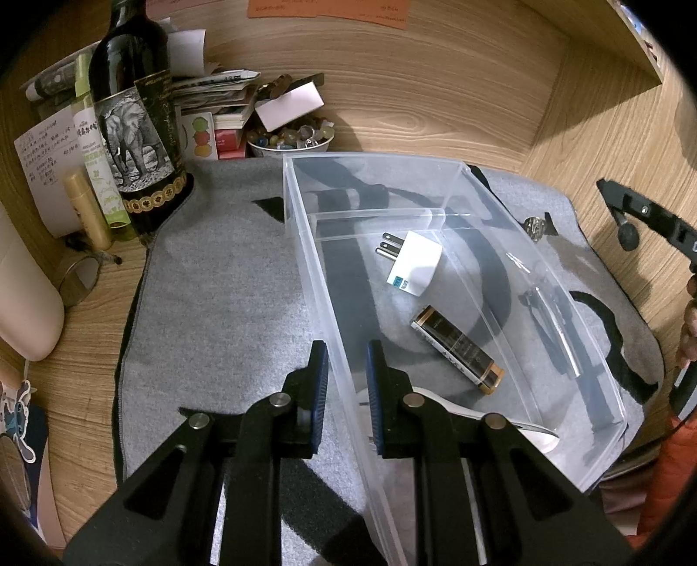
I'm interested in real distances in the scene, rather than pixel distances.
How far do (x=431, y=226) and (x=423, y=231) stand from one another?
0.035ft

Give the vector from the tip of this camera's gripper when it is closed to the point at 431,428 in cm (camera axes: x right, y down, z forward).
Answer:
(2.3, 0.5, -6.7)

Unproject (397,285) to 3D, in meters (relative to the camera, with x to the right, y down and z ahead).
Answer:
(0.037, 0.002, 0.196)

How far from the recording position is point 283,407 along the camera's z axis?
7.2 cm

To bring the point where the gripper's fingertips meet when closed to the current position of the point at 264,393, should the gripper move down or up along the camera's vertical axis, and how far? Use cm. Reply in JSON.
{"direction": "down", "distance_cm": 3.2}

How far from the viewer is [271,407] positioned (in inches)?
2.83

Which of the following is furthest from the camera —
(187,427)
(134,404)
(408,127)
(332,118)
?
(408,127)

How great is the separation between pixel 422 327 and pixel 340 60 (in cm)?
33.8

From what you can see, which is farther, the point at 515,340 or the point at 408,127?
the point at 408,127

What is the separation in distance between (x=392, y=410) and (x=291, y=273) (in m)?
0.148

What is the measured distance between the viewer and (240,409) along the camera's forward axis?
138 millimetres

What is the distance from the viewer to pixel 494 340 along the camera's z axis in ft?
0.620

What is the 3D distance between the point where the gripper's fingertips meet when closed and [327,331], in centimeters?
3.5

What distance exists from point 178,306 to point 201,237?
69mm

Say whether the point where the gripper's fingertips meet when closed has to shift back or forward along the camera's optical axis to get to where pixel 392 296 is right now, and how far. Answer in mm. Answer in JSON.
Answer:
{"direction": "forward", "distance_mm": 71}

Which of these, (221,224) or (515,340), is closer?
(515,340)

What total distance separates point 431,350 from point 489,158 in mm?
430

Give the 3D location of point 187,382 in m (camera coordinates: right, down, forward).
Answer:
(-0.101, 0.064, 0.140)

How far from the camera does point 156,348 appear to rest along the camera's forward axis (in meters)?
0.149

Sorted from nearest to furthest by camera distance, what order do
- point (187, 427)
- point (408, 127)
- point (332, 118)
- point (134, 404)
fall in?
point (187, 427)
point (134, 404)
point (332, 118)
point (408, 127)

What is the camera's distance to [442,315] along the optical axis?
0.198 metres

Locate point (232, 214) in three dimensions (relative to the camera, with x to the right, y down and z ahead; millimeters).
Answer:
(-108, -63, 230)

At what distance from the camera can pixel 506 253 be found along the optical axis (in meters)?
0.182

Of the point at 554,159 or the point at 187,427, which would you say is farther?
the point at 554,159

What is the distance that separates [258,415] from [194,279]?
157 millimetres

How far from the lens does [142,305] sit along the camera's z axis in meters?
0.166

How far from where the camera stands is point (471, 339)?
188 millimetres
